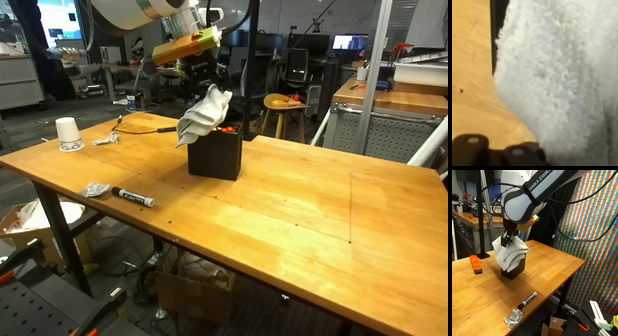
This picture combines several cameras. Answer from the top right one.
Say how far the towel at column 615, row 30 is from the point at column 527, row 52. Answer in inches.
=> roughly 1.4 in
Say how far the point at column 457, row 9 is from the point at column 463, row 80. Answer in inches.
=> roughly 3.6 in
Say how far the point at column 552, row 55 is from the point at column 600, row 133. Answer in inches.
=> roughly 1.4 in
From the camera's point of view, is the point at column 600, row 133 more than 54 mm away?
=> yes
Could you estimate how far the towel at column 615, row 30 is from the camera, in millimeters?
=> roughly 130 mm
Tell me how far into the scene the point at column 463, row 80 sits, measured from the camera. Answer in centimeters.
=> roughly 42.2 cm
